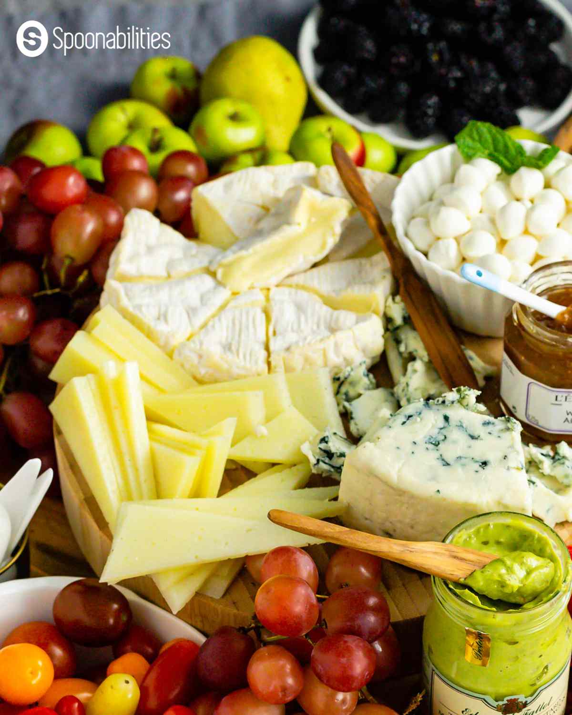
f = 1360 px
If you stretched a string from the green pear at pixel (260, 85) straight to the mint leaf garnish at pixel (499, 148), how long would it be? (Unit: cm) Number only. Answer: 22.1
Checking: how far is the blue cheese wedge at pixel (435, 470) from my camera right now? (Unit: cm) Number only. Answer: 59.7
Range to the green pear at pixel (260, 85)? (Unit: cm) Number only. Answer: 90.2
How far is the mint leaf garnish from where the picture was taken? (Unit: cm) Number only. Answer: 73.9
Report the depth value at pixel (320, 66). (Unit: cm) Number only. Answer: 93.6
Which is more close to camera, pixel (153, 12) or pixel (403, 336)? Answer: pixel (403, 336)
